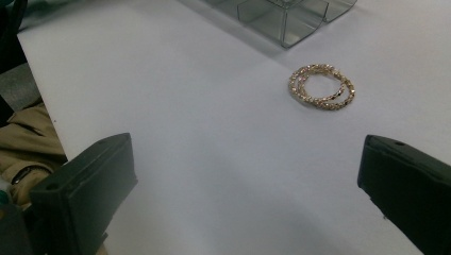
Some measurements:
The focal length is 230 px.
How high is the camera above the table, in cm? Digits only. 14.3
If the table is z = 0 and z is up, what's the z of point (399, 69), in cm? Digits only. 0.0
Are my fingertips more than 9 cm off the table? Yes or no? No.
